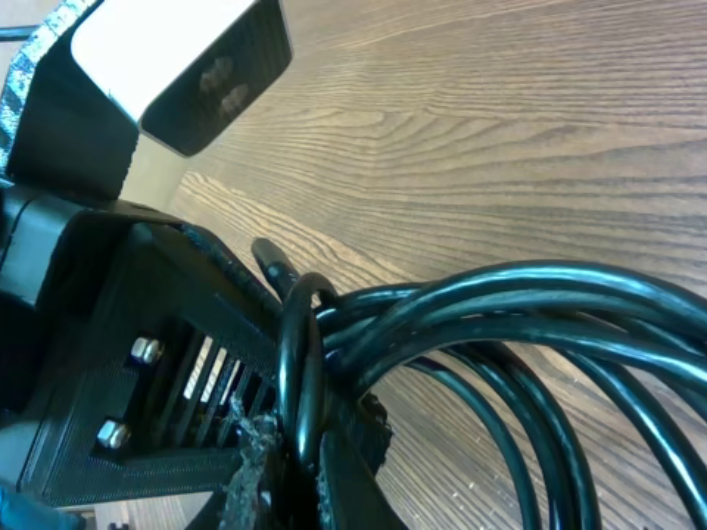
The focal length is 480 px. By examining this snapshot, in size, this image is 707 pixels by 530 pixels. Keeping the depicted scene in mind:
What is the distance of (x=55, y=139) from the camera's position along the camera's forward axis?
10.9cm

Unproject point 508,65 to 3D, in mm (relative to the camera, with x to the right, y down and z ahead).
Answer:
(109, -141, 346)

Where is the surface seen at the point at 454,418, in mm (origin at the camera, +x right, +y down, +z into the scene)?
(56, 86, 273)

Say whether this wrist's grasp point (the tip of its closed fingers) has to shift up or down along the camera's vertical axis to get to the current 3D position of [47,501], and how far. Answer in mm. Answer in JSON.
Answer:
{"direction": "down", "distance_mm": 17}

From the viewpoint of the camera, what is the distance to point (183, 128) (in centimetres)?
11.4

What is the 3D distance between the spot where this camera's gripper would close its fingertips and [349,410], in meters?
0.017

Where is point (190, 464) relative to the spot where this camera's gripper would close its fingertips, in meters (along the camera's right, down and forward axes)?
(-0.030, 0.013, 0.015)

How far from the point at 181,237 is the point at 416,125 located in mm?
319

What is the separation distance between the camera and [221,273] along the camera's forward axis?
11.1 cm

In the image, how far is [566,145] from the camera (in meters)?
0.289

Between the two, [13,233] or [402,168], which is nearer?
[13,233]

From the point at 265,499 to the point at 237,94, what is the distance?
9.7cm

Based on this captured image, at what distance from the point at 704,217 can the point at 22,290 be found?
0.259 m

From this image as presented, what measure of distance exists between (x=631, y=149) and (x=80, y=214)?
26.7cm

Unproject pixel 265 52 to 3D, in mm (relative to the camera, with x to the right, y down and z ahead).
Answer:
(-22, -53, 116)

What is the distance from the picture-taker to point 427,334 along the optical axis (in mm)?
105

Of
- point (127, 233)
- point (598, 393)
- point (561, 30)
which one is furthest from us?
point (561, 30)

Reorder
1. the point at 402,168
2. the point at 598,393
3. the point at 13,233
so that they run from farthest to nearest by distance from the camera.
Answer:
1. the point at 402,168
2. the point at 598,393
3. the point at 13,233

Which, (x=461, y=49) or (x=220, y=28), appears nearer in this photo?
(x=220, y=28)

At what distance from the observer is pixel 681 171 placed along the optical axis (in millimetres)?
239

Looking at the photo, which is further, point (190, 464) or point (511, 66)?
point (511, 66)

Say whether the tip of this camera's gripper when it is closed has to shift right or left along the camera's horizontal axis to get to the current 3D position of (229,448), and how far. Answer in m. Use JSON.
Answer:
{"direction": "left", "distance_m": 0.022}

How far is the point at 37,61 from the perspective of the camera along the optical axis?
97 millimetres

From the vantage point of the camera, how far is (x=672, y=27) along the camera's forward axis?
0.270 metres

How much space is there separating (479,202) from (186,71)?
249 mm

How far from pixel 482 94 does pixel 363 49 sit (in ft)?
0.681

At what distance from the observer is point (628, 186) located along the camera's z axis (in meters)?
0.254
